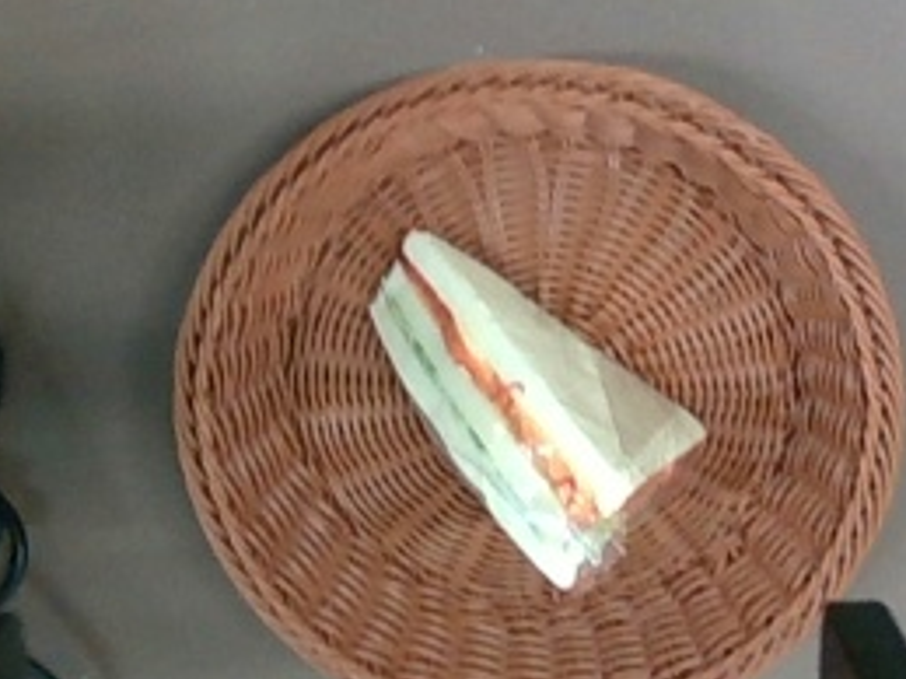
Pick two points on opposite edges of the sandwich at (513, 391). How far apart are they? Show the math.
True span ≈ 7.3 cm
Edges: (455, 466), (565, 325)
Apparent span = √((565 - 455)² + (466 - 325)²) = 179 px
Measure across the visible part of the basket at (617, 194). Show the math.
True span ≈ 29.1 cm
Edges: (176, 399), (900, 399)
Apparent span = 900 - 176 = 724 px
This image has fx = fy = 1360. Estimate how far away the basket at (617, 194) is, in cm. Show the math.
Distance from the camera = focal length · true span / apparent span = 1360 · 29.1 / 724 = 54.7 cm
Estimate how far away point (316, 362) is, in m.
0.586
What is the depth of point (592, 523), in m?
0.476
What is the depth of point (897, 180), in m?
0.583
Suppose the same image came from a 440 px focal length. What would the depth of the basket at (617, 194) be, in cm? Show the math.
Distance from the camera = focal length · true span / apparent span = 440 · 29.1 / 724 = 17.7 cm
